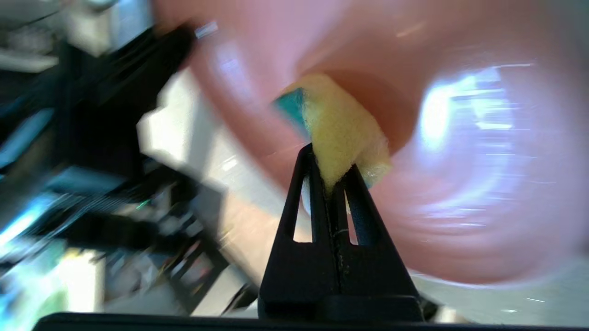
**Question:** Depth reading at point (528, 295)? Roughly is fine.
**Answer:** Estimated at 10 inches.

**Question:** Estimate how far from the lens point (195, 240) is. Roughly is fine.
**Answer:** About 25 inches.

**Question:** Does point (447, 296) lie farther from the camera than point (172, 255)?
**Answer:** No.

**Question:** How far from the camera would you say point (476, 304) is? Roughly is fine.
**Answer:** The camera is 11 inches from point (476, 304).

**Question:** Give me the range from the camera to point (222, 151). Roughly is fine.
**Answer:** About 21 inches from the camera.

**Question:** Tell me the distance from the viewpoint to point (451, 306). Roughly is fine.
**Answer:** Maybe 12 inches.

